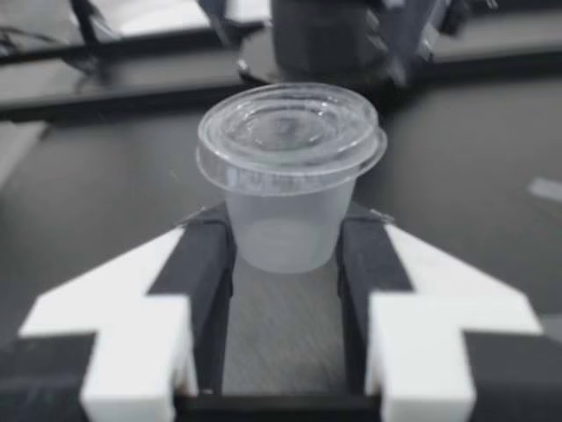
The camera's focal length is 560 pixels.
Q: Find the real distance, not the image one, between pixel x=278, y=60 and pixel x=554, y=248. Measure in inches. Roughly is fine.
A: 13 inches
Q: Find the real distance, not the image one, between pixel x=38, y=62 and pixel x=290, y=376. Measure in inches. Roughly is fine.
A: 26 inches
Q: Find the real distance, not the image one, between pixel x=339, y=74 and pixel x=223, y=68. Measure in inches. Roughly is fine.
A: 7 inches
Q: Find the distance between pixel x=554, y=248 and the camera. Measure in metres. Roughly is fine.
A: 0.36 metres
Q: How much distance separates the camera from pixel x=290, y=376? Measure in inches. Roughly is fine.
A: 12 inches
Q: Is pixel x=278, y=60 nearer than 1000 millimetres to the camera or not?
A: Yes
